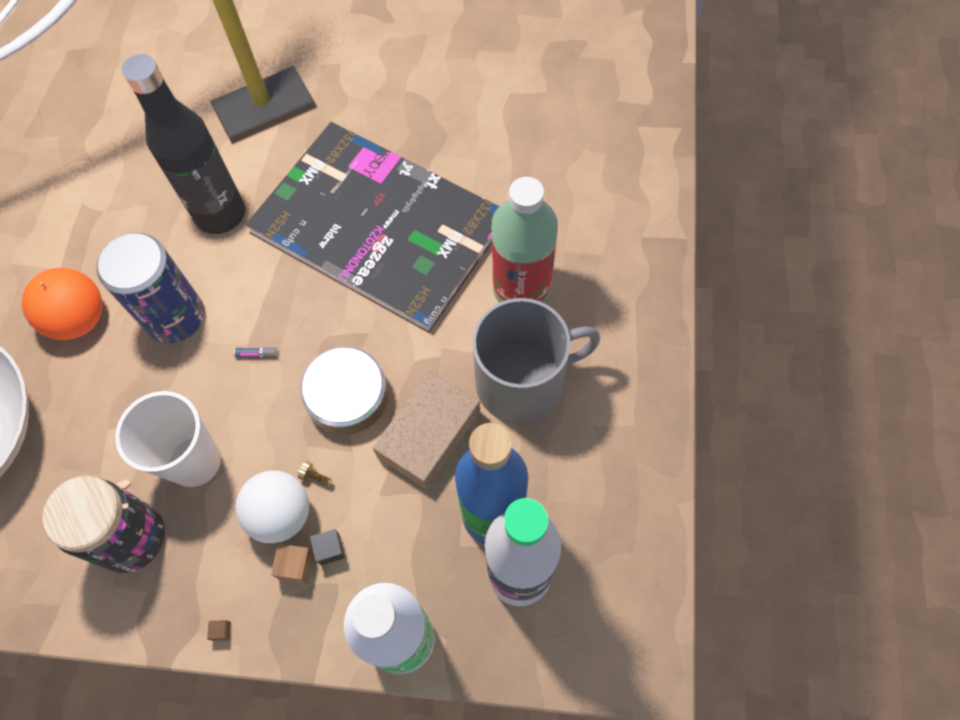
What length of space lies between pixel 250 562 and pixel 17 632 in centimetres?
22.0

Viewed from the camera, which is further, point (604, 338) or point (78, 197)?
point (78, 197)

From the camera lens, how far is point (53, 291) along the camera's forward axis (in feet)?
2.772

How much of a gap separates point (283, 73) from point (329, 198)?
19.3 centimetres

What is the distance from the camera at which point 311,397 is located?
830 mm

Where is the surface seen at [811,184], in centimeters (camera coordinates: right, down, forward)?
(70.9, -37.5, 180.5)

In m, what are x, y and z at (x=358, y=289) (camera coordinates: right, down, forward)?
(-0.130, -0.076, 0.906)

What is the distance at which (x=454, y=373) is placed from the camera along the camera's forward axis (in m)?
0.874

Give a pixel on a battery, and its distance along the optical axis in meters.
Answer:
(255, 352), 0.878 meters

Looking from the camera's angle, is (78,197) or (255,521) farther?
(78,197)

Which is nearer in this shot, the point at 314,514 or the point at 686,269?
the point at 314,514

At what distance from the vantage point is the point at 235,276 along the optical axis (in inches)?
36.43

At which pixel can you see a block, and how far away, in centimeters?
(292,563), 77.4 centimeters

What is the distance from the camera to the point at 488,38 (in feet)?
3.442

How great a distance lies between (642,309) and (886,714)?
3.128 ft

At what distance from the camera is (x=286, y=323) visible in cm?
90.1

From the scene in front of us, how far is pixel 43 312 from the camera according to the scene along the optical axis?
842 mm

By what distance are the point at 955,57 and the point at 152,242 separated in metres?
1.887

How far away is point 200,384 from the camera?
0.876m
